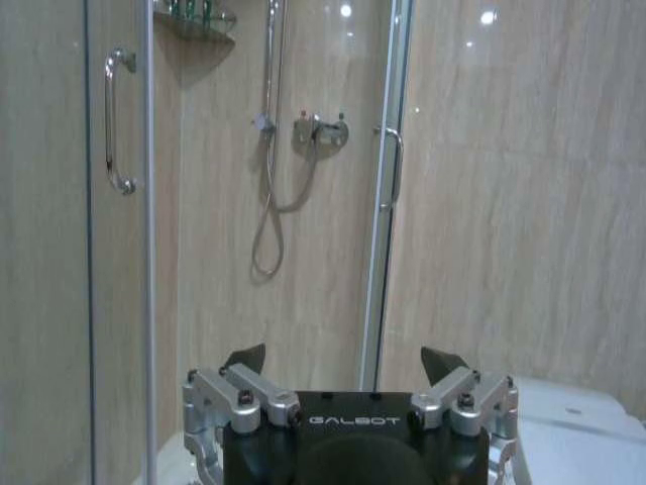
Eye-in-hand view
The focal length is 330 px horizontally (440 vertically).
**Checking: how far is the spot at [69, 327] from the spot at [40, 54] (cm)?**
50.6cm

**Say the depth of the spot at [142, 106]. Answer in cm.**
53.6cm

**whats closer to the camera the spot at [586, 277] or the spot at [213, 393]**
The spot at [213, 393]

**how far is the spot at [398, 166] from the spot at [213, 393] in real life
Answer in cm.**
77.1cm

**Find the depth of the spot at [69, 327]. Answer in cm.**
87.3cm

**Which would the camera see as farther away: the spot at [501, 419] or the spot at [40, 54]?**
The spot at [40, 54]

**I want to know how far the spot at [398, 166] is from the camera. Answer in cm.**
85.5cm

